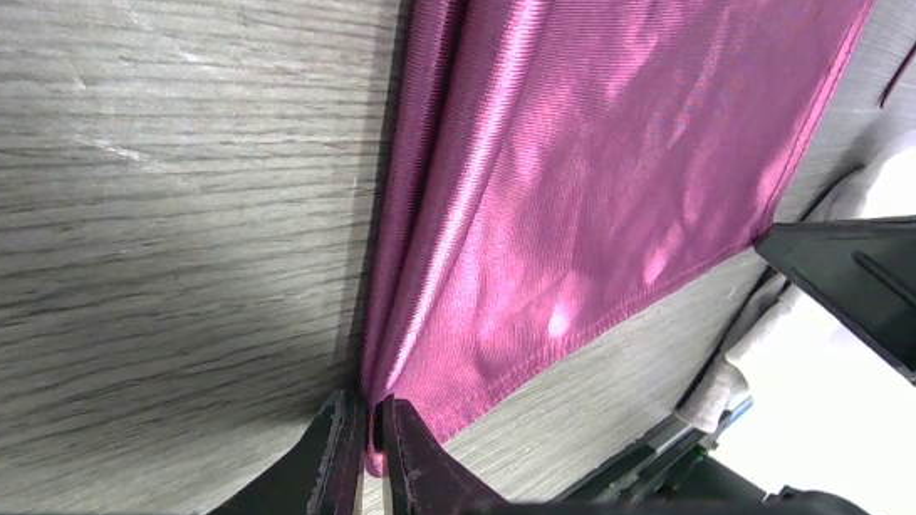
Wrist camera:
1. Fingertips to the cloth at (621, 78): how far?
(A) 2 inches (B) 15 inches (C) 4 inches (D) 8 inches
C
